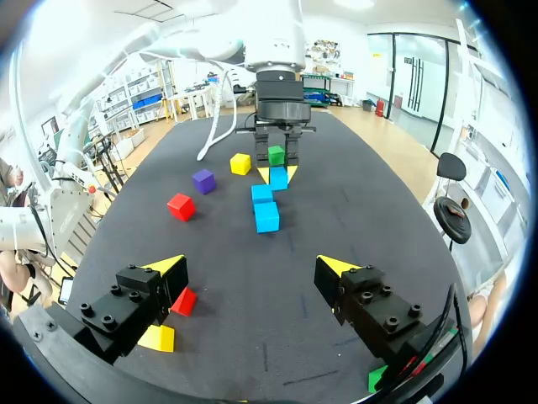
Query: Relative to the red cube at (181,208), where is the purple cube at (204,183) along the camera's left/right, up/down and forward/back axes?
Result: 0.021 meters right; 0.041 meters up; 0.052 meters forward
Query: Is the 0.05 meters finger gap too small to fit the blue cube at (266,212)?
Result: No
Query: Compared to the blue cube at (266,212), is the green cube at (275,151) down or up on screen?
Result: Up
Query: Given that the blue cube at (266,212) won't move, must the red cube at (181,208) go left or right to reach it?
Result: Right
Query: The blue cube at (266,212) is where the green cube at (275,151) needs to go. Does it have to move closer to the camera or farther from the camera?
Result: Closer
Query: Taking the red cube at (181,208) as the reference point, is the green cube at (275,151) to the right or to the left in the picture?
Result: Right
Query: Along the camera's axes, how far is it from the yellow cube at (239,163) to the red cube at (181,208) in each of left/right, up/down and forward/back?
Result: 0.081 meters left; 0.080 meters down; 0.085 meters back
